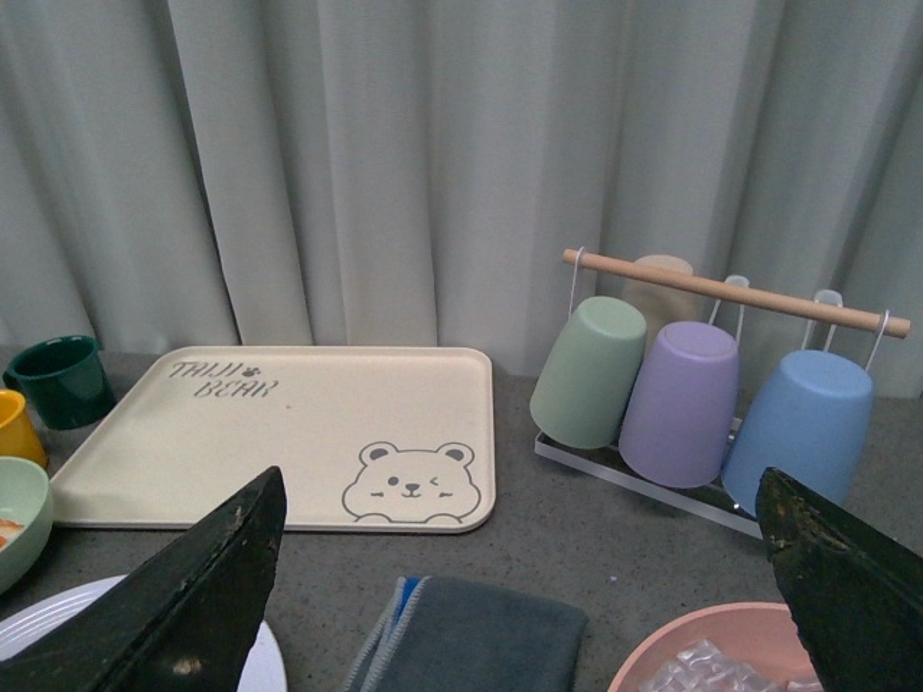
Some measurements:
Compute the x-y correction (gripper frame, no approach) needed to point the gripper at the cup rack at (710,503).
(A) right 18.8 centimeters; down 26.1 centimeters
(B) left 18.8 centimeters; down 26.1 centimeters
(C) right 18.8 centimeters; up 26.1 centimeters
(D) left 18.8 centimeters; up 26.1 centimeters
(A)
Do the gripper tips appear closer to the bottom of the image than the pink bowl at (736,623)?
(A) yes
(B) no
(B)
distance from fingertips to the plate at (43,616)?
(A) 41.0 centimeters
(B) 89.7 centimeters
(A)
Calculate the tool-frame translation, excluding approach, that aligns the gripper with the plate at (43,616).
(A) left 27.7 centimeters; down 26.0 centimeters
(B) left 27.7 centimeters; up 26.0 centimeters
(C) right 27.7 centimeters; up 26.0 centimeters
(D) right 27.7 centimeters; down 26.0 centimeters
(A)
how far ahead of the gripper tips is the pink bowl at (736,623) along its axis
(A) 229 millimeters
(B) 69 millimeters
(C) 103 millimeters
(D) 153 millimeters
(C)
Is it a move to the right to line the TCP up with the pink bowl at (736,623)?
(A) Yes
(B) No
(A)
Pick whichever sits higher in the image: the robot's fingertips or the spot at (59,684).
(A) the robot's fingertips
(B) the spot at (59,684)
(A)
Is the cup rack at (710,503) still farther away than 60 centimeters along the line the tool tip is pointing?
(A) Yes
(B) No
(B)
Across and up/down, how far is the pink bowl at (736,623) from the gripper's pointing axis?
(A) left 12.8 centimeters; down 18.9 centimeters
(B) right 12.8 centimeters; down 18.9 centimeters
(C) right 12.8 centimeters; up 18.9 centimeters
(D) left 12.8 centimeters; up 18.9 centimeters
(B)
